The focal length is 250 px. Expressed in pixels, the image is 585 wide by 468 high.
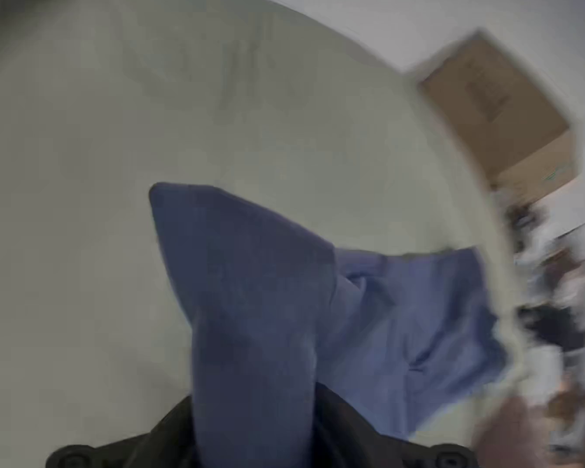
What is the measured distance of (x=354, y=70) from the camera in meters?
0.532

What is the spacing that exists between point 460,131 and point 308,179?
980mm

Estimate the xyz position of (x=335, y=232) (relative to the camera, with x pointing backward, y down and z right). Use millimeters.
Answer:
(-236, -2, 41)

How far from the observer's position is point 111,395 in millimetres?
103

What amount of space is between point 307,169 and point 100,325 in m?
0.233

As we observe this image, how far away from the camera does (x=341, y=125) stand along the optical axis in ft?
1.116

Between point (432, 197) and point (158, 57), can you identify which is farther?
point (432, 197)

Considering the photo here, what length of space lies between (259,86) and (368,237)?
241mm

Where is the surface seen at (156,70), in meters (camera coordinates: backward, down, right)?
(-0.235, -0.209, -0.157)

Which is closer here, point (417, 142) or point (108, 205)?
point (108, 205)

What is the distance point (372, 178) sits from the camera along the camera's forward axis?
1.017 ft

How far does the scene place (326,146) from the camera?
29.6cm

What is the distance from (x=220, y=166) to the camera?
0.693 feet

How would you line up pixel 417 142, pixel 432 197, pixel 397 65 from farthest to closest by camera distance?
pixel 397 65 → pixel 417 142 → pixel 432 197

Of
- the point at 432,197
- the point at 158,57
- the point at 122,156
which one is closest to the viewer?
the point at 122,156

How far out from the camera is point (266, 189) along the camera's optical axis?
0.222 meters

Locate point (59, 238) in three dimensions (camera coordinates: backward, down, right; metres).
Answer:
(-0.125, -0.003, -0.166)

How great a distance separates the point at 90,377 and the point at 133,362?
0.033 metres

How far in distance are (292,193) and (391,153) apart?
0.768 feet

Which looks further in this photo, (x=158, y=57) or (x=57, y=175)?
(x=158, y=57)

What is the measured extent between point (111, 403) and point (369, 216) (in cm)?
29.0

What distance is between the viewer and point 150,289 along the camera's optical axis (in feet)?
0.474

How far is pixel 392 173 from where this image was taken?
0.344 metres
